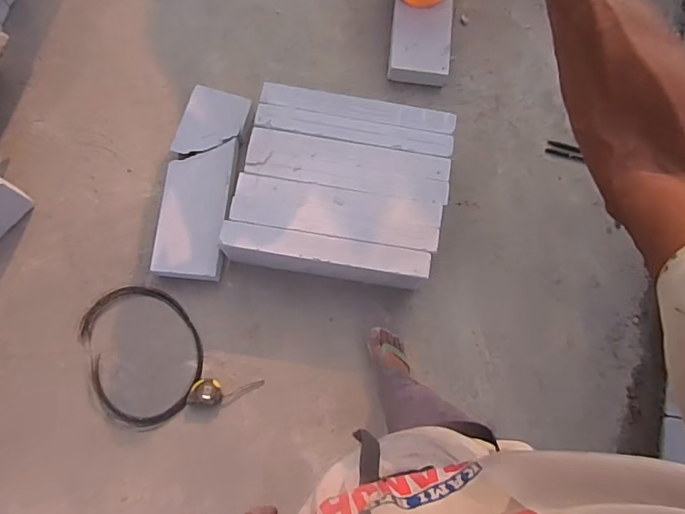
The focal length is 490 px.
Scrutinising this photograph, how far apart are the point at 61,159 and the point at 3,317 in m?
0.525

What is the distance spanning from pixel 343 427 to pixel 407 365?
256mm

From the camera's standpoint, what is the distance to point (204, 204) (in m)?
1.471

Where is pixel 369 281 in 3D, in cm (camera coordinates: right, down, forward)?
(8.2, 7.6, 150.0)

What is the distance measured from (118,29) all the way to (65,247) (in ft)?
2.509

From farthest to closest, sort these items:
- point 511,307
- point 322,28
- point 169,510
point 322,28
point 511,307
point 169,510

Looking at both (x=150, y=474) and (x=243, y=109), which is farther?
(x=243, y=109)

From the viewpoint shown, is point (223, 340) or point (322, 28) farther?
point (322, 28)

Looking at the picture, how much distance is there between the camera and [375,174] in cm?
139.7

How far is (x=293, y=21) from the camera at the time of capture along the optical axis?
5.630 feet

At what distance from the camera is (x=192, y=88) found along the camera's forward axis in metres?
1.569

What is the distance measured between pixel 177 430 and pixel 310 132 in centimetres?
94.8

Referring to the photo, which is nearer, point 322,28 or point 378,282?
point 378,282

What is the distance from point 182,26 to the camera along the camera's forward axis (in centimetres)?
160.0

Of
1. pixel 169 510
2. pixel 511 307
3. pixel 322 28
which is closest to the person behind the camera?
pixel 169 510

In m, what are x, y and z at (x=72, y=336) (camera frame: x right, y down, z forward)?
(-0.813, 0.239, 1.442)

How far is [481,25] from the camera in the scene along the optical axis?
1.757m

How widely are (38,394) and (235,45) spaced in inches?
48.62

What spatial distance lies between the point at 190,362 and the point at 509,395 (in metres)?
0.960

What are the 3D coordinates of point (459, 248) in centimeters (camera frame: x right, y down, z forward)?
(36.5, -2.7, 154.7)

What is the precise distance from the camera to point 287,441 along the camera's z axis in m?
1.410

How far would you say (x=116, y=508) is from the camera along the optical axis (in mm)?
1333

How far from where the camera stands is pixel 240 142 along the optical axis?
154.2cm
